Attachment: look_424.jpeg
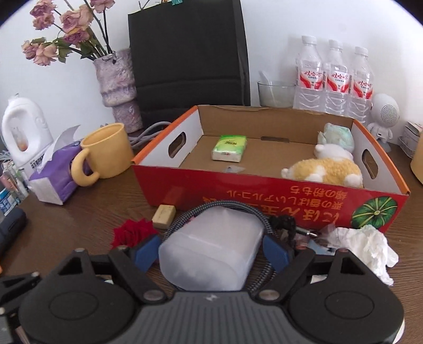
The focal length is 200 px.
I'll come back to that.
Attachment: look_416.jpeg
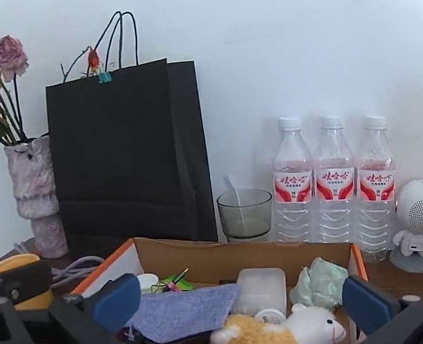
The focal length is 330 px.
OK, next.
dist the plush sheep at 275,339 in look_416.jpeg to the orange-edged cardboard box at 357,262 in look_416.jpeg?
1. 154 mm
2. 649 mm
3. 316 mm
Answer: 1
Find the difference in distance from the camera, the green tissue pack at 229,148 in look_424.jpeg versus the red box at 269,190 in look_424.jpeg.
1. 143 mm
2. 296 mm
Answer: 1
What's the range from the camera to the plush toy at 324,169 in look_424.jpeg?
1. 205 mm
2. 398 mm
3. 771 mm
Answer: 1
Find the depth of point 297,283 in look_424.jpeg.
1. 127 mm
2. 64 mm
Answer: 2
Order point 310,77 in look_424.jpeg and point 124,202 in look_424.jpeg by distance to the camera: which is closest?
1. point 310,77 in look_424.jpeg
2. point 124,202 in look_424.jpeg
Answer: 2
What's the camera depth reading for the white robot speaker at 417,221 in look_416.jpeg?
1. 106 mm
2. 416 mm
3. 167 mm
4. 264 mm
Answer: 2
